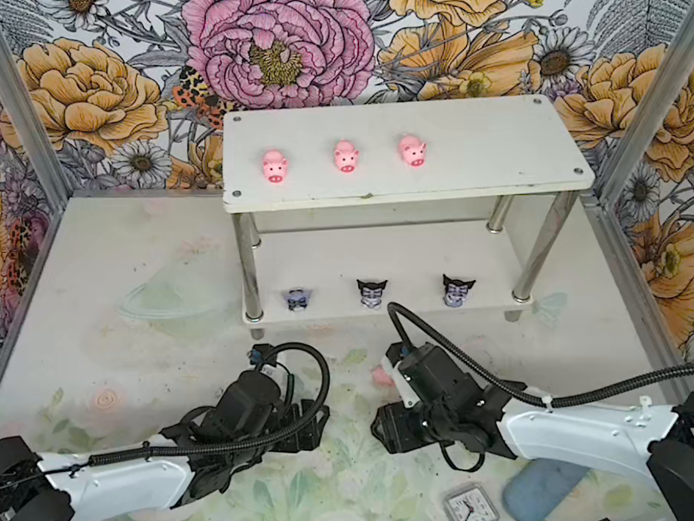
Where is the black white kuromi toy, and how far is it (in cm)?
(371, 292), 93.8 cm
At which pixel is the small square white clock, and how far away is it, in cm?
(473, 512), 80.6 cm
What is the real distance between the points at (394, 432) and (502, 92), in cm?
67.3
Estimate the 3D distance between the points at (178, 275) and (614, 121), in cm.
91.6
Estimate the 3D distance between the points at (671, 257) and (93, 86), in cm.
112.7
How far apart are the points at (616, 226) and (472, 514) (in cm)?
75.7
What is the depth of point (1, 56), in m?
0.979
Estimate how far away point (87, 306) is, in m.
1.040
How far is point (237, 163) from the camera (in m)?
0.786
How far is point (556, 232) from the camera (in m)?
0.843
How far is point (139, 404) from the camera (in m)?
0.926
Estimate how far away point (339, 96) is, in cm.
108.9
